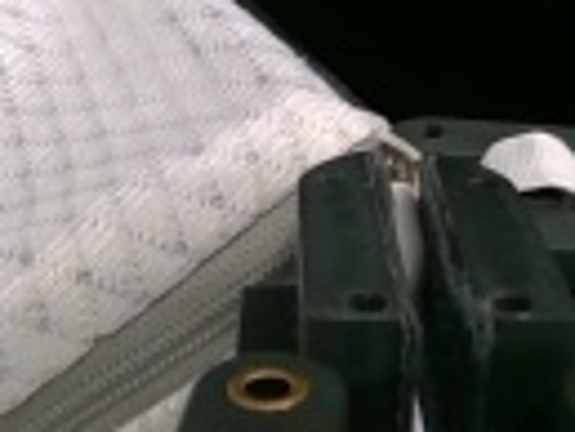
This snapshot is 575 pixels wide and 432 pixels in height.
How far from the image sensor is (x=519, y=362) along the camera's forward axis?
7.6 cm

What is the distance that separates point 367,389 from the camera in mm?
80

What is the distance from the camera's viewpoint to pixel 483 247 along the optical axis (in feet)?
0.28

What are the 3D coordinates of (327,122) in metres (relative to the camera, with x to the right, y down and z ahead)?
(0.005, -0.013, 0.133)

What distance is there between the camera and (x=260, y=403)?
71mm

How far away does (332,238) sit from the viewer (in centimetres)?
9.2

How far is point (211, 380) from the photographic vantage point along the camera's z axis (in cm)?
7.4

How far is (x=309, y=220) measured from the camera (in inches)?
3.77

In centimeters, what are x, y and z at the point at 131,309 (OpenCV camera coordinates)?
(-1.9, 1.1, 11.7)

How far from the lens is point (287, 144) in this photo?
128mm

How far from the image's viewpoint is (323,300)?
0.268 ft

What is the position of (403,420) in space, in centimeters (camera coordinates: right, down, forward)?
(1.0, 1.7, 8.2)
